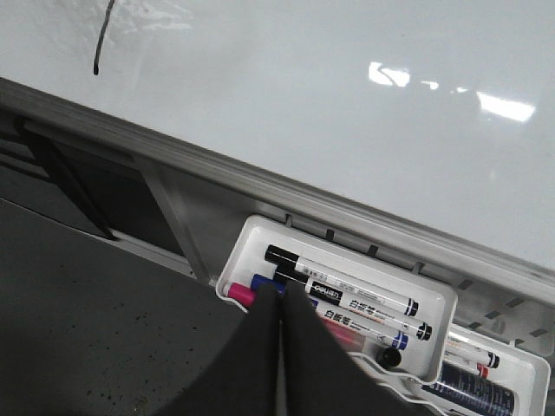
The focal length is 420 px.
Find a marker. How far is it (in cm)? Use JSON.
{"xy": [323, 273], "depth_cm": 38.8}
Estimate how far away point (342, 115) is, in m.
0.235
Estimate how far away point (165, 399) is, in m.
0.954
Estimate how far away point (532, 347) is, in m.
0.413
